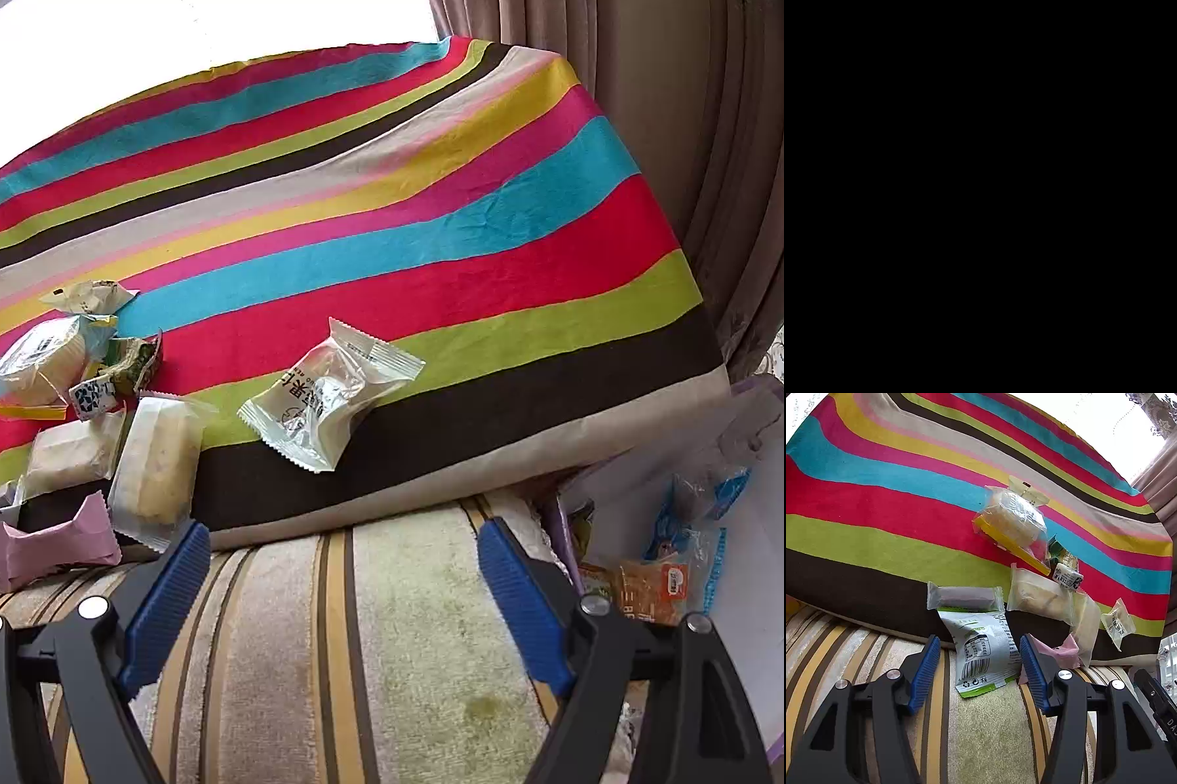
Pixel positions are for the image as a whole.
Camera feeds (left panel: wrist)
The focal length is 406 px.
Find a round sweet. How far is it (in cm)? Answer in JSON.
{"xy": [331, 402], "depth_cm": 18.6}
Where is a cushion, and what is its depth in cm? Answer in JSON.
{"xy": [347, 676], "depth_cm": 10.0}
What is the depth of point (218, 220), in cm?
36.4
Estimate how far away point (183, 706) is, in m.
0.09
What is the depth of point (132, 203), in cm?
40.2
